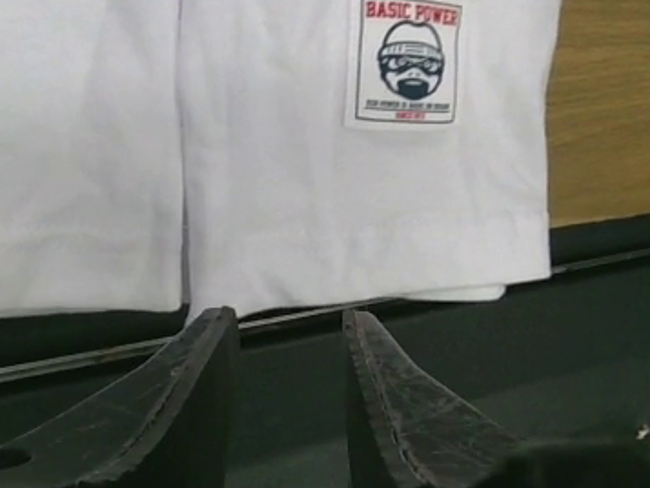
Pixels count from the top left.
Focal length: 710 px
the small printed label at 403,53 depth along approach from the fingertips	97 mm.
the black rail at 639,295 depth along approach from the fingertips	85 mm.
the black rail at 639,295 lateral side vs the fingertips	Right.
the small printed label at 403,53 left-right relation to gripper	Right.
